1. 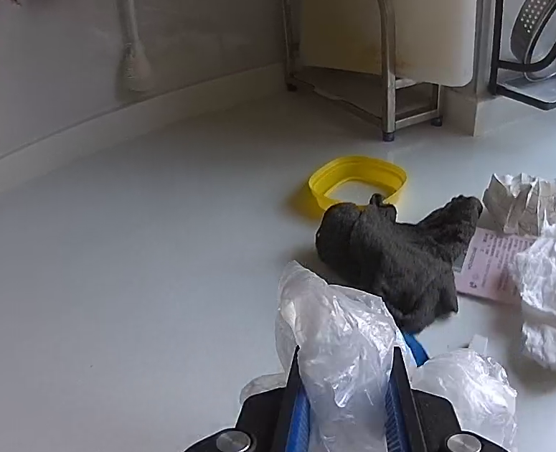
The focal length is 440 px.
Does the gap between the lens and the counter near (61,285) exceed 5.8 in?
yes

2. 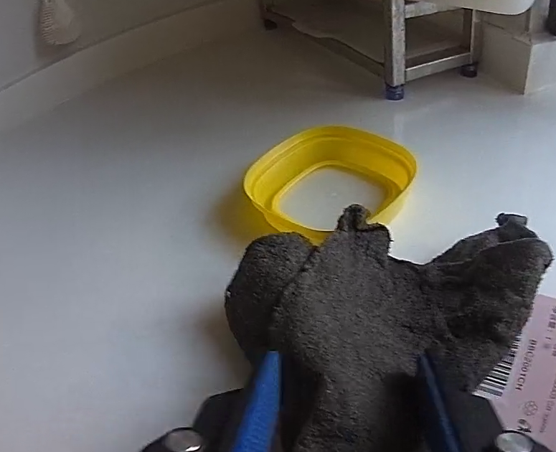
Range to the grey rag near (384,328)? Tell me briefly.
5.1 in.

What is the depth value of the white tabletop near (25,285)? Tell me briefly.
Somewhere near 8.2 in.

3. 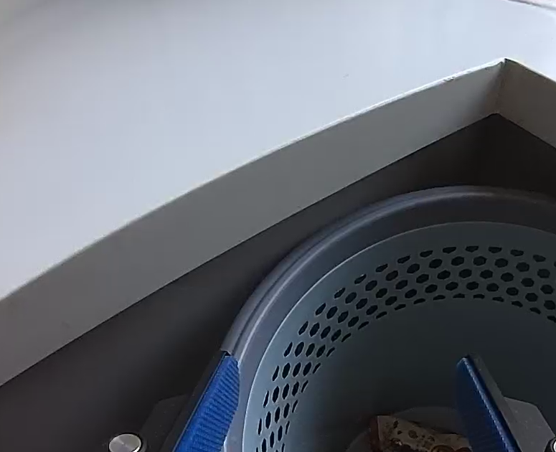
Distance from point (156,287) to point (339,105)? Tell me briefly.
Close to 4.2 in.

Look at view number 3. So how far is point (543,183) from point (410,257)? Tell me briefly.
Straight line: 3.7 in.

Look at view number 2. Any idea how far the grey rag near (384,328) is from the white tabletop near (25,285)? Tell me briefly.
Roughly 7.4 in in a straight line.

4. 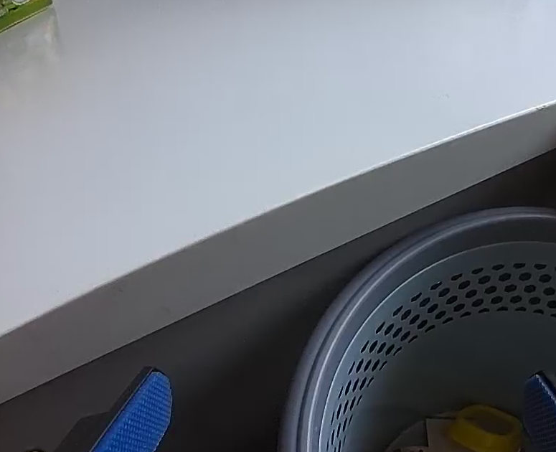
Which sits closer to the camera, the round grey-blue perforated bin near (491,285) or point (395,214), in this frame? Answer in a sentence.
That's point (395,214).

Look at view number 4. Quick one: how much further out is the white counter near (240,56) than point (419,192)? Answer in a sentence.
The white counter near (240,56) sits 2.7 in further back.

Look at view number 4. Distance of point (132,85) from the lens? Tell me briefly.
9.9 in.

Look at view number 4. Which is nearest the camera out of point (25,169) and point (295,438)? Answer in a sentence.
The closer one is point (295,438).

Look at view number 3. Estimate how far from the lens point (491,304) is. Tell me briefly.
10.8 in, roughly.

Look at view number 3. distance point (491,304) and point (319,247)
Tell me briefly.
Somewhere around 5.8 in.

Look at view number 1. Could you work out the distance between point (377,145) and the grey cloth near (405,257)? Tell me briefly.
Looks like 8.3 in.

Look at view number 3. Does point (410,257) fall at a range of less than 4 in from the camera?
no

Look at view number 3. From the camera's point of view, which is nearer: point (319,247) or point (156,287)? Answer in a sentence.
The nearer one is point (156,287).

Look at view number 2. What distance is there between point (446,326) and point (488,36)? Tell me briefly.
Roughly 9.4 in in a straight line.

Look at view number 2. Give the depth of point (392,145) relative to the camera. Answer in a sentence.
It's about 8.1 in away.

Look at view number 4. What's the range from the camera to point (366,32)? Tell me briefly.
Looks like 10.4 in.

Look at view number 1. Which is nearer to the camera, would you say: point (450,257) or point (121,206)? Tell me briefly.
Should be point (450,257).

